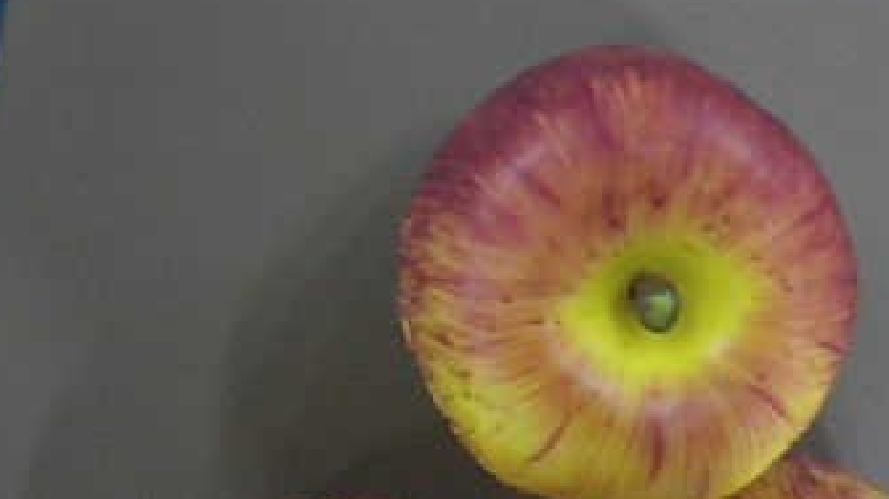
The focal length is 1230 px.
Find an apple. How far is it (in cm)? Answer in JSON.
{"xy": [632, 287], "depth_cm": 16.7}
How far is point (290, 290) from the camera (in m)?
0.215
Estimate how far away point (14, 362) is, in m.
0.211
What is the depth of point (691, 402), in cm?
16.6
